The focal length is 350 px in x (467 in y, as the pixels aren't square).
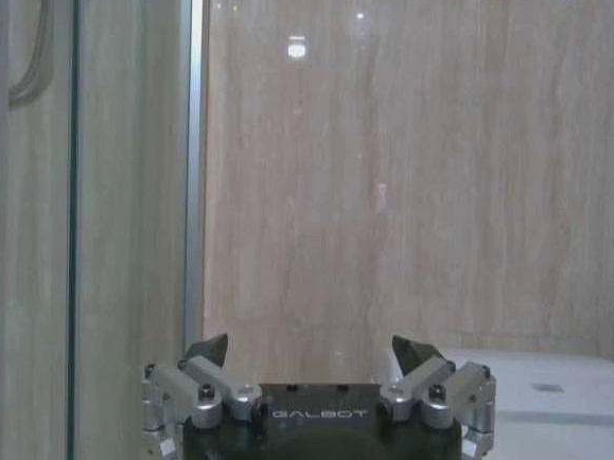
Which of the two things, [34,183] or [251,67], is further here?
[251,67]

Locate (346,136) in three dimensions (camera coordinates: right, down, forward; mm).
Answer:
(83, -151, 745)

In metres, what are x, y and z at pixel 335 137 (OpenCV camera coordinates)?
(0.061, -0.149, 0.745)

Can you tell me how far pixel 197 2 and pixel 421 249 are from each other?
0.61 m

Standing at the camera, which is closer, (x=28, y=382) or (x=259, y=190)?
(x=28, y=382)

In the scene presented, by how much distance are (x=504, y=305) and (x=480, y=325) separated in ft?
0.20

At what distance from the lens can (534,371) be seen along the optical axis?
54.8cm

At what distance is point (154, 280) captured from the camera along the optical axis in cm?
60.9

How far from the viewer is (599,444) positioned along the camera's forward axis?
430mm

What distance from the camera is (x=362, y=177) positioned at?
0.74 m

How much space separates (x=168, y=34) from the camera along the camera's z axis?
0.65 metres

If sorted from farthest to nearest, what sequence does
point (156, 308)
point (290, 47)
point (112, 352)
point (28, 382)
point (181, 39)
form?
point (290, 47) > point (181, 39) > point (156, 308) > point (112, 352) > point (28, 382)

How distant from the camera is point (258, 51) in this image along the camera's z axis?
763mm

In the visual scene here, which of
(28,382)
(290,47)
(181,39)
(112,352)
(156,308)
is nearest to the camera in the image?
(28,382)

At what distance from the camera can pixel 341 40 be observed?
758mm

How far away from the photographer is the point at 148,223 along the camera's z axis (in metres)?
0.58

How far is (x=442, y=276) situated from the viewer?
751 millimetres

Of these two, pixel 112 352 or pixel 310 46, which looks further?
pixel 310 46

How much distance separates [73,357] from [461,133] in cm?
74.9

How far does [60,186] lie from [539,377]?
0.69m

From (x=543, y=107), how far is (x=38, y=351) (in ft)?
3.06

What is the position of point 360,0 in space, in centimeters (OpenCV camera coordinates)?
(11.6, -38.1, 76.6)

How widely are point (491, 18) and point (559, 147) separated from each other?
25.6 cm
